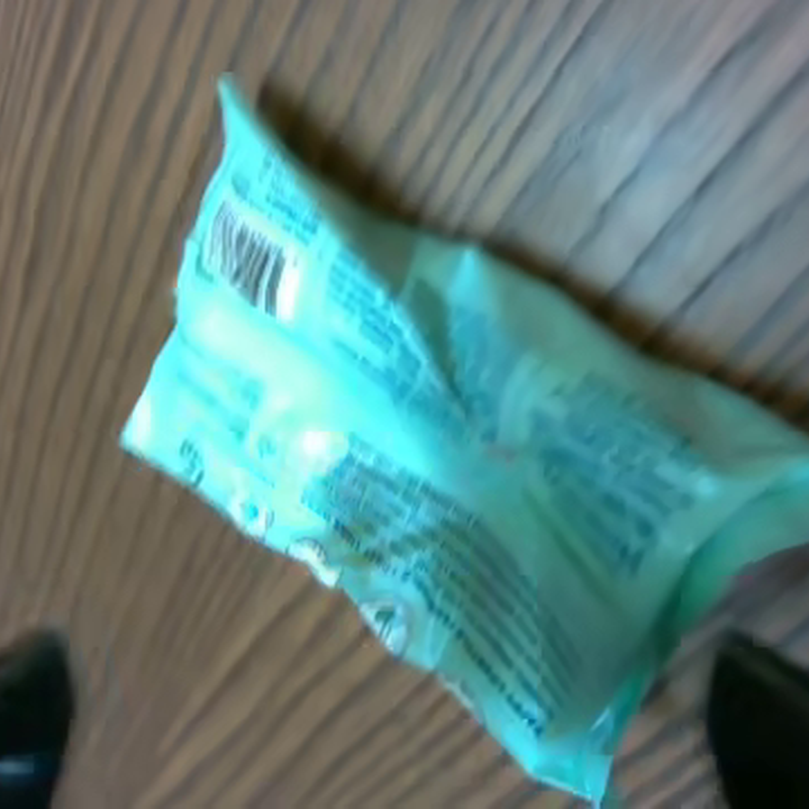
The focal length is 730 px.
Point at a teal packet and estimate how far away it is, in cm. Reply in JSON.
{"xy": [515, 482], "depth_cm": 11.3}
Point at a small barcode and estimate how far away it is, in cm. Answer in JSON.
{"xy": [246, 255], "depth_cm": 12.6}
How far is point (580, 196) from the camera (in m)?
0.121
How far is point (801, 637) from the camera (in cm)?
12.0
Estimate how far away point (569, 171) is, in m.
0.121
